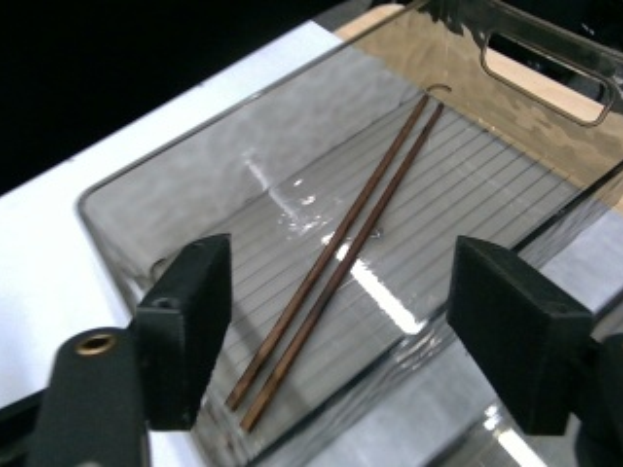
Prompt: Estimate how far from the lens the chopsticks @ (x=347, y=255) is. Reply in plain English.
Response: From the viewpoint of this photo, the chopsticks @ (x=347, y=255) is 25.4 centimetres away.

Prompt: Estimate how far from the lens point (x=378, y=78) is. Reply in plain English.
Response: From the viewpoint of this photo, point (x=378, y=78) is 28.7 centimetres away.

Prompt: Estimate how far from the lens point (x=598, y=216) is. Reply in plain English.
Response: From the viewpoint of this photo, point (x=598, y=216) is 23.9 centimetres away.

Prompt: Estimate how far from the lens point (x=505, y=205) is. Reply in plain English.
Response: From the viewpoint of this photo, point (x=505, y=205) is 26.0 centimetres away.

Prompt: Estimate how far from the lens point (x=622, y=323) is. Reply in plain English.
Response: From the viewpoint of this photo, point (x=622, y=323) is 21.3 centimetres away.

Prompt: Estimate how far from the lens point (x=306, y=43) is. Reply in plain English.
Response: From the viewpoint of this photo, point (x=306, y=43) is 37.4 centimetres away.

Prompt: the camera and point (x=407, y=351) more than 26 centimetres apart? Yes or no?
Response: No.

